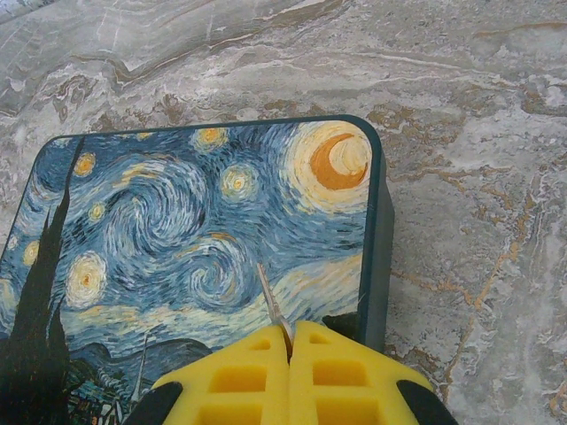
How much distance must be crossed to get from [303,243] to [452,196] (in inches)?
3.84

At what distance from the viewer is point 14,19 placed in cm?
40.5

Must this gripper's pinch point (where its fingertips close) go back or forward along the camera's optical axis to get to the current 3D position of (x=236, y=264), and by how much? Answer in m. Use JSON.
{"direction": "forward", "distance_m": 0.023}

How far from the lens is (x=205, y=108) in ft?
0.812

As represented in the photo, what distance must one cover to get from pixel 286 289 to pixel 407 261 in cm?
8.4

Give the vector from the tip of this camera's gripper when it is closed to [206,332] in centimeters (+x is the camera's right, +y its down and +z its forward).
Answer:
(-2.6, 0.4, 1.9)

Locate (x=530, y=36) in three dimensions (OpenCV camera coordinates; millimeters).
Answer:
(127, -91, 177)

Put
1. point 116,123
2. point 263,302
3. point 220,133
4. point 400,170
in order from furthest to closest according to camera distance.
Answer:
point 116,123 > point 400,170 > point 220,133 > point 263,302

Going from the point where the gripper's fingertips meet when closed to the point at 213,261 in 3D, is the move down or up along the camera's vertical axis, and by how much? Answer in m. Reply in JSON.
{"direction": "up", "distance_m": 0.019}

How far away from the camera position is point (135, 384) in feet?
0.390

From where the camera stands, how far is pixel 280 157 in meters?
0.122

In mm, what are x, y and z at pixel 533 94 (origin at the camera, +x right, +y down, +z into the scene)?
(122, -58, 168)

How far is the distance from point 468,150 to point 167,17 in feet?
0.877

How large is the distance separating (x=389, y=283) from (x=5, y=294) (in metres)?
0.178

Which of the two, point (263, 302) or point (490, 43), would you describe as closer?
point (263, 302)

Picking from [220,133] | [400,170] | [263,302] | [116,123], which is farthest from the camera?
[116,123]

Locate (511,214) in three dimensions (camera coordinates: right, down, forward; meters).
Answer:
(0.104, 0.001, 0.157)

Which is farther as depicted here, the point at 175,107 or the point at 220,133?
the point at 175,107

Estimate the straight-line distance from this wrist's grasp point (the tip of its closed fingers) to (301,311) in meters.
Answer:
0.013

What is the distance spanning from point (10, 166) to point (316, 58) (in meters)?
0.299

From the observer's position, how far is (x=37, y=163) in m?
0.173

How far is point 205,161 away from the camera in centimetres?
13.3

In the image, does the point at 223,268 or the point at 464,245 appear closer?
the point at 223,268

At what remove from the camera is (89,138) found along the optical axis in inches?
6.48

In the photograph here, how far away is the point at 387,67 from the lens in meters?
0.203

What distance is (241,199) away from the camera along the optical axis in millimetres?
123

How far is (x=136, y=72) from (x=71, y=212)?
182 millimetres
